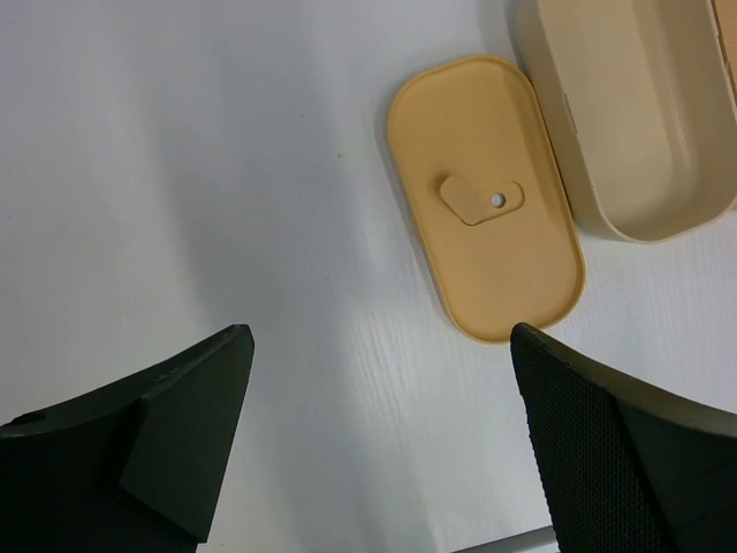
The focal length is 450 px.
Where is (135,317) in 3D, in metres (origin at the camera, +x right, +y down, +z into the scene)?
(-0.157, 0.026, 0.293)

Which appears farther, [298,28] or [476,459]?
[476,459]

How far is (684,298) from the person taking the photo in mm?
327

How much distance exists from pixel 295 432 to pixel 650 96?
33.5 centimetres

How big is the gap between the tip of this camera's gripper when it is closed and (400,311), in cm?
15.9

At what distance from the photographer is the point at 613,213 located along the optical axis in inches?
12.25

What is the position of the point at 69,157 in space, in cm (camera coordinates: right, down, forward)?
(-19.1, -7.5, 27.9)

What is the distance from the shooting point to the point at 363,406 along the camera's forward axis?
0.313 m

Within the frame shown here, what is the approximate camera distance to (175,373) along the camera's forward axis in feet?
0.328

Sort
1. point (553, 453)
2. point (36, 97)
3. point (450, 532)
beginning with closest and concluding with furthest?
point (553, 453), point (36, 97), point (450, 532)

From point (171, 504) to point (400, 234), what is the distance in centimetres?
22.9

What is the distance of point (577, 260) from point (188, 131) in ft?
0.885

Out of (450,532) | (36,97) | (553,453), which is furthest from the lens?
(450,532)

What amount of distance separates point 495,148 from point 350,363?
0.174 metres

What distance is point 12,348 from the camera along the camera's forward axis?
0.947 feet

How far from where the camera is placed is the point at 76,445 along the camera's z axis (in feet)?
0.216

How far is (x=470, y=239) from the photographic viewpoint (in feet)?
0.989

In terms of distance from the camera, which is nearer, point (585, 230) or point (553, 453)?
point (553, 453)

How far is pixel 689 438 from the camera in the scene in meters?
0.063

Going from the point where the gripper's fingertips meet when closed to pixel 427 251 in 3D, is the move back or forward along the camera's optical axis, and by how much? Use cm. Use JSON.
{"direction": "forward", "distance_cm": 14.6}

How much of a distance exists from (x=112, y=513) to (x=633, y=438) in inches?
3.51

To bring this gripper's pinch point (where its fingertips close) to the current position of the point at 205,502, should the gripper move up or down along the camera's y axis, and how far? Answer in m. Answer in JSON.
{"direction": "down", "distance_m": 0.037}

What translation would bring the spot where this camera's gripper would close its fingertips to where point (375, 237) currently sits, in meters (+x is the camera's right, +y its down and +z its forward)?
(0.000, -0.045, 0.151)

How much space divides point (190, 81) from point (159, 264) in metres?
0.117

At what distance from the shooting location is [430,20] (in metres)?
0.287

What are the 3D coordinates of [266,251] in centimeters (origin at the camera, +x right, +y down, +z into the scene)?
(-7.1, -1.7, 29.5)

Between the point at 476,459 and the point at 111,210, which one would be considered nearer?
the point at 111,210
